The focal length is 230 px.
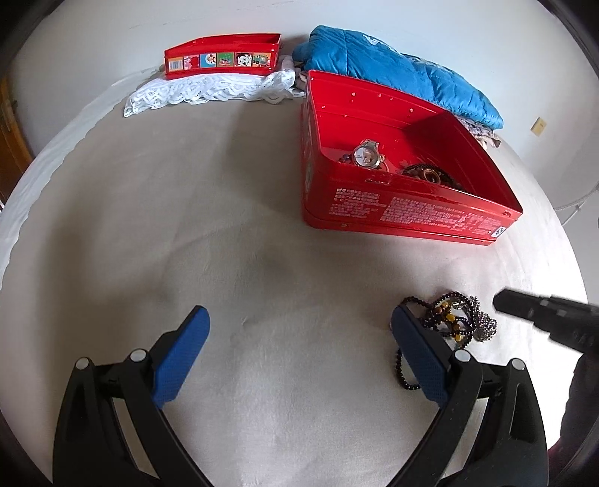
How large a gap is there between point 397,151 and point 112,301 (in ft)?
1.20

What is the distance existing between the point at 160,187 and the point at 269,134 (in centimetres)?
14.3

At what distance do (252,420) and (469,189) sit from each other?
364mm

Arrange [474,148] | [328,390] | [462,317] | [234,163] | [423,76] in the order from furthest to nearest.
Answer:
[423,76]
[474,148]
[234,163]
[462,317]
[328,390]

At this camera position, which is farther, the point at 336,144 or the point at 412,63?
the point at 412,63

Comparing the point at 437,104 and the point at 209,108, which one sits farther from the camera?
the point at 437,104

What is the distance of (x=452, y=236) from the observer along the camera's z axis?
0.652 ft

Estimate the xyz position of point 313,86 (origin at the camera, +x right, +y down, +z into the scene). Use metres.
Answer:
(0.018, -0.230, 0.273)

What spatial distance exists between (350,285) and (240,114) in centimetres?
27.2

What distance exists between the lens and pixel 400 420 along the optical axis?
11.6 centimetres

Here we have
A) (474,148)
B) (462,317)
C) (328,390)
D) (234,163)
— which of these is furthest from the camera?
(474,148)

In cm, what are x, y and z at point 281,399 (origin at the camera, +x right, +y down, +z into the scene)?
(-1.2, 9.4, 11.9)

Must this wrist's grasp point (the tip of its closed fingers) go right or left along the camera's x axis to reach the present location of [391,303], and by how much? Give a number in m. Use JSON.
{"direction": "right", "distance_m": 0.069}

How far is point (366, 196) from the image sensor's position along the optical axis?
0.16 metres

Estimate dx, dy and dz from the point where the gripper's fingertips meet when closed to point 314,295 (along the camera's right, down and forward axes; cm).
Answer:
(1.0, 0.0, 2.9)

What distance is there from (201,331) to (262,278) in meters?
0.07

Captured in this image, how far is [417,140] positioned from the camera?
31.8cm

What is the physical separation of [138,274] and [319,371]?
0.15m

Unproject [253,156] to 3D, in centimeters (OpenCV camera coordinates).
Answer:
(-5.1, -9.6, 22.9)

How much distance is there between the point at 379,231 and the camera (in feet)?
0.64

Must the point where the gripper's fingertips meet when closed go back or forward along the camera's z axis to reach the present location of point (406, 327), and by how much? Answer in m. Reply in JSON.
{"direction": "back", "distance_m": 0.037}

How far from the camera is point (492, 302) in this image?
6.91 inches

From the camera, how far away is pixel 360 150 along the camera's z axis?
0.23 m

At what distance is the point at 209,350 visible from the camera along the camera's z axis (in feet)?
0.42

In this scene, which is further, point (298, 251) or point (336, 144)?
point (336, 144)

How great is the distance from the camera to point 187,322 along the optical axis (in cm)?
9.0

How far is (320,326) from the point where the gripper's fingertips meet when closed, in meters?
0.03
